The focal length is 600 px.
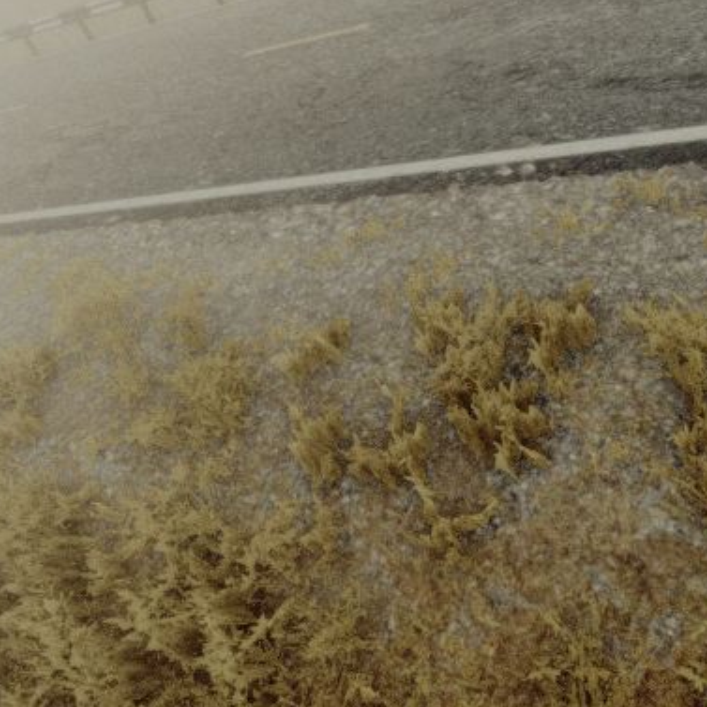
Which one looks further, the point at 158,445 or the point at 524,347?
the point at 158,445

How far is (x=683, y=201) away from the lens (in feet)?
14.1

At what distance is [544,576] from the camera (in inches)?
125

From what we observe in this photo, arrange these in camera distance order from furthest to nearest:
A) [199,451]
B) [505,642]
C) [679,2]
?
1. [679,2]
2. [199,451]
3. [505,642]

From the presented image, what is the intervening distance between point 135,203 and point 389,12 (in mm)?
4618

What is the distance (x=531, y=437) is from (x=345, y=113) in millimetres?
4592

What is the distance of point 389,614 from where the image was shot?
341 centimetres

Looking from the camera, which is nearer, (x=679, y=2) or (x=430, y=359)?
(x=430, y=359)

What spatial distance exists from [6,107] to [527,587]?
43.2ft

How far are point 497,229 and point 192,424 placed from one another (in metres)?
2.78

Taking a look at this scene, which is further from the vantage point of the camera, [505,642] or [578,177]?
[578,177]

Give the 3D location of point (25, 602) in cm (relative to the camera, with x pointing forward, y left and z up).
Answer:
(391, 193, -143)

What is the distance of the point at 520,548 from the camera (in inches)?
129

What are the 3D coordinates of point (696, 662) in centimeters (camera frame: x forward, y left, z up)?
(266, -142, -124)

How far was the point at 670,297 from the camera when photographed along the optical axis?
3842 millimetres

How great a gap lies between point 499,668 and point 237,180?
17.3ft

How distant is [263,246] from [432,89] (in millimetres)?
2611

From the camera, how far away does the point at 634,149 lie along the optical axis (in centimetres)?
465

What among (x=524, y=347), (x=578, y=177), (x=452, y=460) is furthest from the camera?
(x=578, y=177)

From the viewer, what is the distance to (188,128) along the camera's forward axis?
7894 mm

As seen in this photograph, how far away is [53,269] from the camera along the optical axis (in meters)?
7.06

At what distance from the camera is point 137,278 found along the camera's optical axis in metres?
6.04

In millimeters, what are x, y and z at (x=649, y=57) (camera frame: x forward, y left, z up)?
(5241, -2826, 2819)
